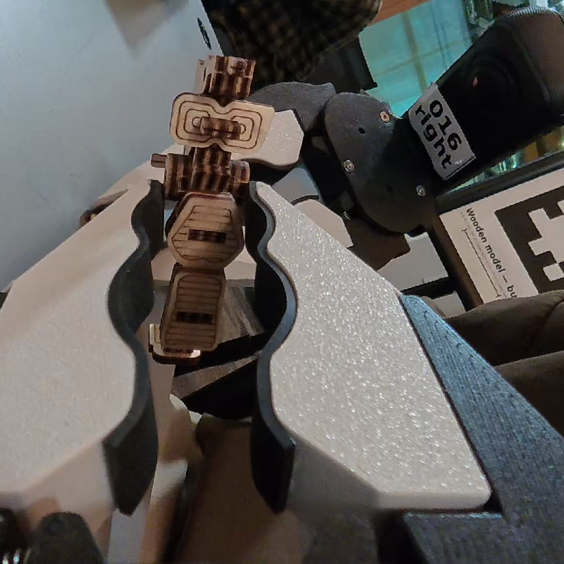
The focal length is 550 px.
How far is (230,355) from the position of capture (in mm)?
429

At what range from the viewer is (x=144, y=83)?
306 mm

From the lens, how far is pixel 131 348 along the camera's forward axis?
3.23 inches

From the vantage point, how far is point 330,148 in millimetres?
247

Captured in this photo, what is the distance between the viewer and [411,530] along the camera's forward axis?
0.066m

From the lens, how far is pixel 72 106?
0.678 ft

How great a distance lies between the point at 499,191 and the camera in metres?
0.800

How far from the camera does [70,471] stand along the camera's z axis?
0.214ft
